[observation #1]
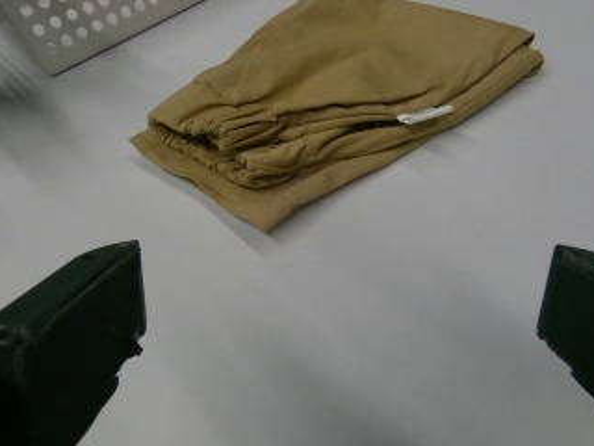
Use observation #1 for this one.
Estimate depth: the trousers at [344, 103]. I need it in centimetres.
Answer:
22.3
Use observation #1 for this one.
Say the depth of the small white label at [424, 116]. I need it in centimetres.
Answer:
21.4
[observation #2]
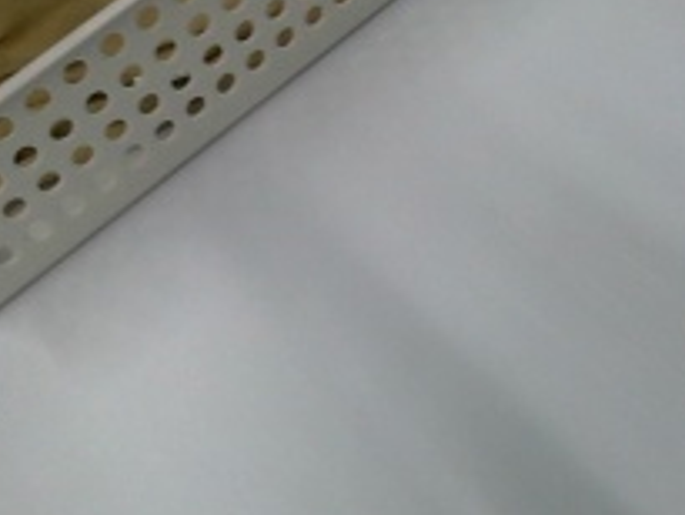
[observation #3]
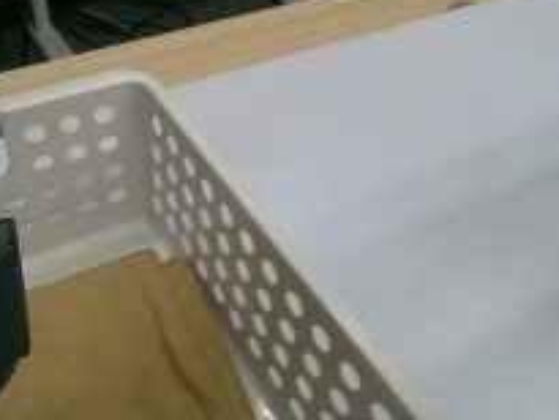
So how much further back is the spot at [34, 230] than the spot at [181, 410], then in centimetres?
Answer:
5.2
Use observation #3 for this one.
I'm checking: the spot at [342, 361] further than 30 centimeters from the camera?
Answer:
no
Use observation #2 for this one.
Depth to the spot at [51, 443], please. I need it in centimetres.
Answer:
24.1
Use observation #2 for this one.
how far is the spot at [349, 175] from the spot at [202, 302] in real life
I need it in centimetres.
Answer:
7.2
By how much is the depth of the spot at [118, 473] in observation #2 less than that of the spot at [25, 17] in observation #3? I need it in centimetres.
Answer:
143.9
